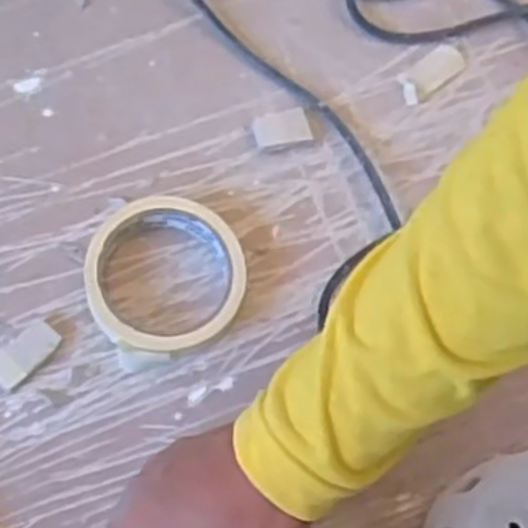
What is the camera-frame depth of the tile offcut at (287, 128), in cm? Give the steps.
Edges: (253, 135), (310, 123)
Real size across the line of sight ~ 3.8 cm
Size in the image = sqrt((310 - 253)**2 + (135 - 123)**2) = 58 px
Focal length ~ 860 px
Depth = focal length * real size / size in the image = 860 * 3.8 / 58 = 56.3 cm
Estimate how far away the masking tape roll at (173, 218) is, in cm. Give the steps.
Edges: (82, 276), (248, 276)
Real size across the line of sight ~ 10.0 cm
Size in the image = 248 - 82 = 166 px
Depth = focal length * real size / size in the image = 860 * 10.0 / 166 = 51.8 cm
